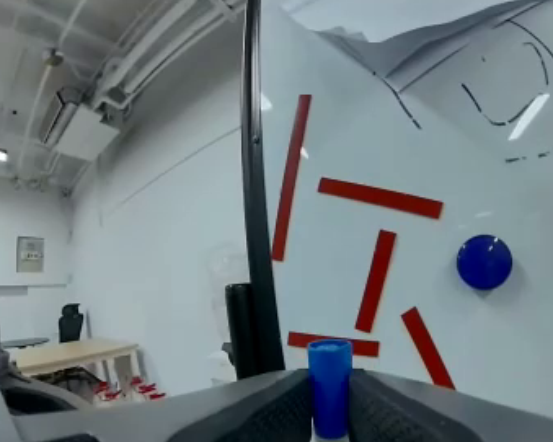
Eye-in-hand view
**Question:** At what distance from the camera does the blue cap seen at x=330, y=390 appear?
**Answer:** 9.1 cm.

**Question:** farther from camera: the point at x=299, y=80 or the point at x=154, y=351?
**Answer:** The point at x=154, y=351.

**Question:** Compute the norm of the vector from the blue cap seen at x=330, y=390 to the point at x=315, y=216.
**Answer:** 10.7 cm.

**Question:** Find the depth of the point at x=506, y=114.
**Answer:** 10.3 cm.

